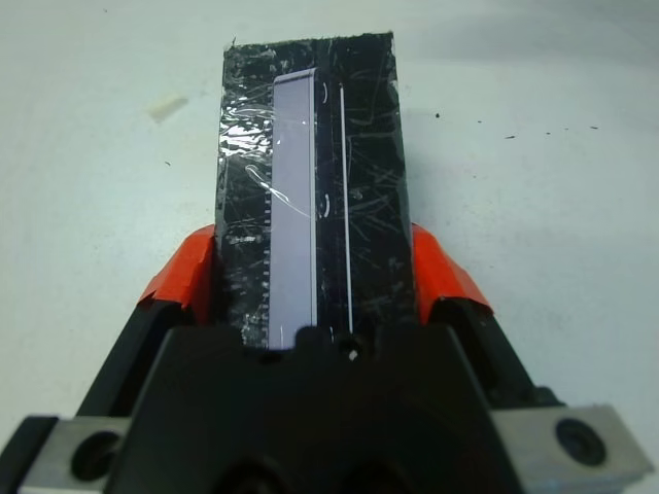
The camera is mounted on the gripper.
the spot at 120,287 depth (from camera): 128 millimetres
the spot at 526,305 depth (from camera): 110 millimetres
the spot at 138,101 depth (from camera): 169 millimetres
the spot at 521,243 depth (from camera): 118 millimetres
